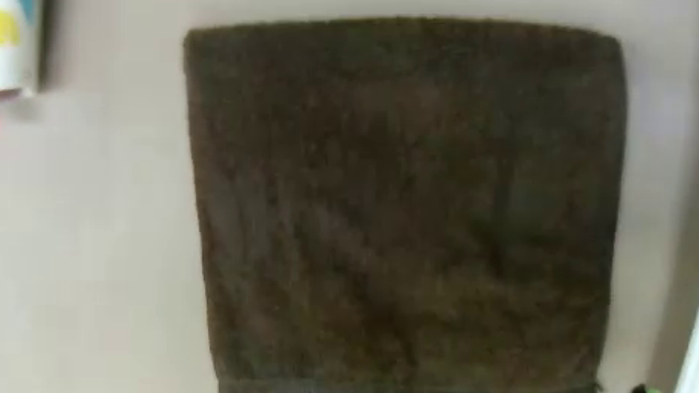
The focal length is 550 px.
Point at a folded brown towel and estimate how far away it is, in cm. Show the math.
Pixel: (403, 217)
Endpoints: (200, 223), (614, 239)
Span in the image = sqrt((614 - 200)**2 + (239 - 223)**2) = 414 px
Physical span ~ 16.2 cm
Distance = focal length * physical span / span in the image = 550 * 16.2 / 414 = 21.5 cm
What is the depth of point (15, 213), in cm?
24.7
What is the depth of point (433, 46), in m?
0.18
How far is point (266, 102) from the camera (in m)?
0.20
